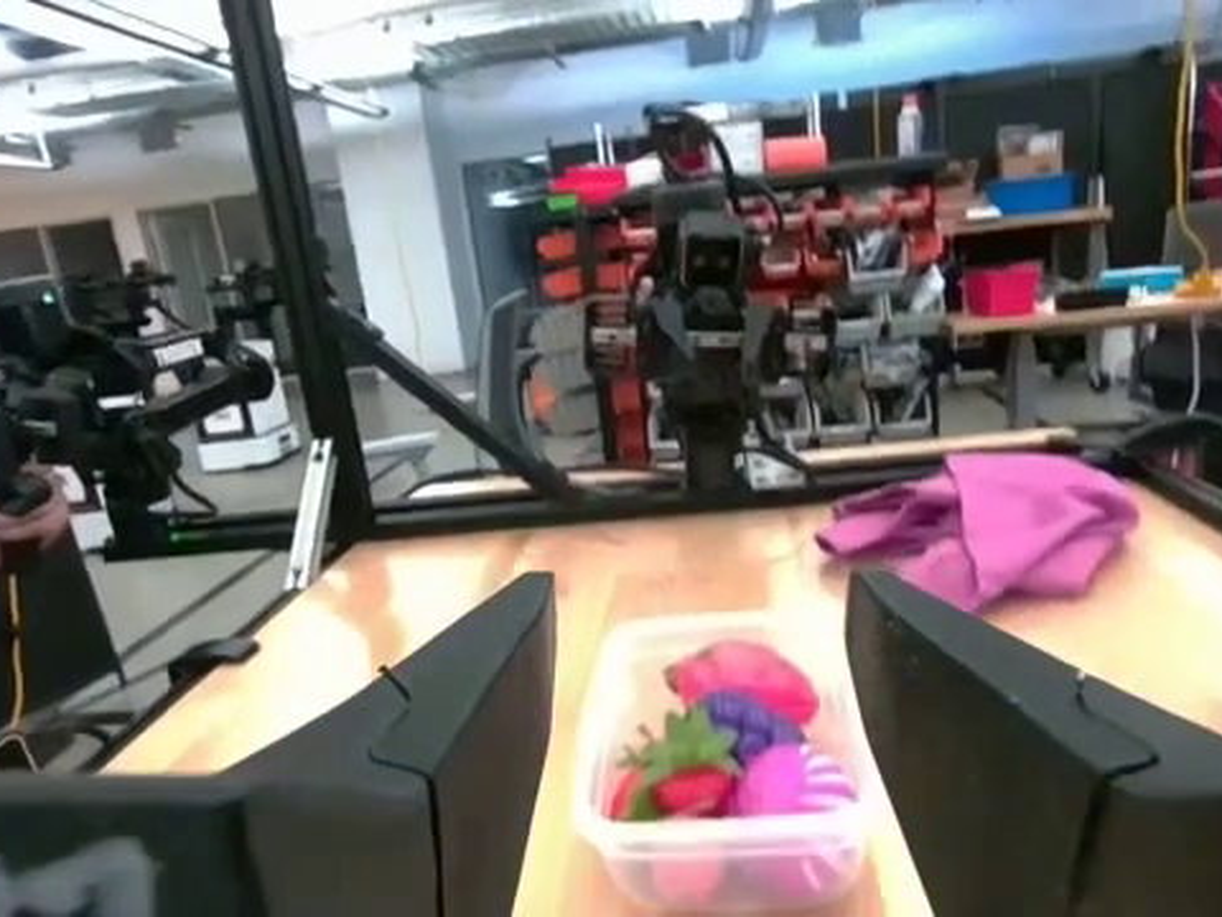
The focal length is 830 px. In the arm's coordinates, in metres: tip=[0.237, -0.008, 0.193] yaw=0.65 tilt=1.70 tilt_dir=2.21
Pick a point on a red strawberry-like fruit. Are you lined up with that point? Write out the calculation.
Red strawberry-like fruit: at (744, 666)
Spot straight below the gripper: below the picture
Offset right in the picture ≈ 0.034 m
Offset up in the picture ≈ 0.276 m
Picture right, in the arm's axes = (cos(yaw), sin(yaw)) = (cos(0.65), sin(0.65)) = (0.796, 0.605)
Picture up, in the arm's axes = (-sin(yaw), cos(yaw)) = (-0.605, 0.796)
Move = offset right × picture right + offset up × picture up = 0.034 × (0.796, 0.605) + 0.276 × (-0.605, 0.796) = (-0.140, 0.240) m
New position = tip + move = (0.237, -0.008) + (-0.140, 0.240) = (0.097, 0.232) m
Length of the move = √((-0.140)² + 0.240²) = 0.278 m
Lined up (within 0.02 m)? 0.278 ≥ 0.02, so no
